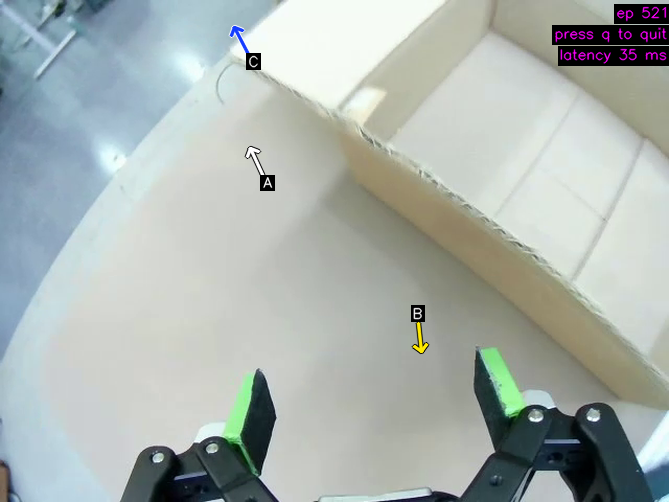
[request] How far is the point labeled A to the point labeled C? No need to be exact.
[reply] approximately 1657 mm
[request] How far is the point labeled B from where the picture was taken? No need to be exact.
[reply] approximately 319 mm
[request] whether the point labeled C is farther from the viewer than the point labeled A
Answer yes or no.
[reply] yes
